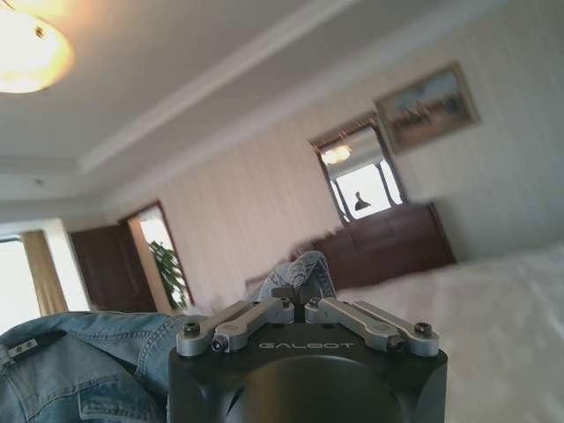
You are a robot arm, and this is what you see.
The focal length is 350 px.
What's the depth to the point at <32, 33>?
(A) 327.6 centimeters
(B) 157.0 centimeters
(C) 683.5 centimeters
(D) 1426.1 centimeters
B

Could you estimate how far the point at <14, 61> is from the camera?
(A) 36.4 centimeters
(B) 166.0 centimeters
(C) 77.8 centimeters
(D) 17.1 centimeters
B

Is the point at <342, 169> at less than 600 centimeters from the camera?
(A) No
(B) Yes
B

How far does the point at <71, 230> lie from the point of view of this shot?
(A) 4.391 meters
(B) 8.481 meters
A

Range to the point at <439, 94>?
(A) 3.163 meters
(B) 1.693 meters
A

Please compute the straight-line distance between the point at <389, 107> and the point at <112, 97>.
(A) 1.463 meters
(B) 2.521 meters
B

